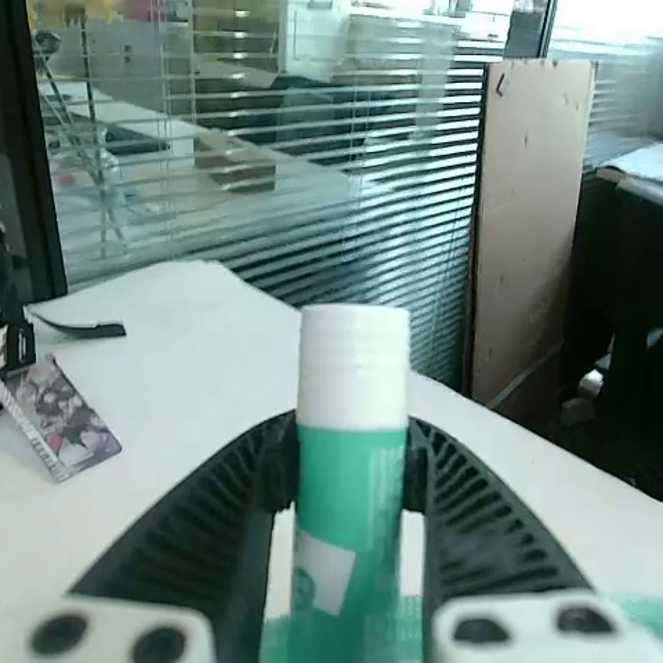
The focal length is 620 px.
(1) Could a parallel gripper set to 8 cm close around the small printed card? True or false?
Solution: True.
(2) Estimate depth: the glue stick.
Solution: 12.3 cm.
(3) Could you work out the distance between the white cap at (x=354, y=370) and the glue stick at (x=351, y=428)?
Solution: 1.2 cm.
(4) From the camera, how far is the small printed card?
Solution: 47.7 cm.
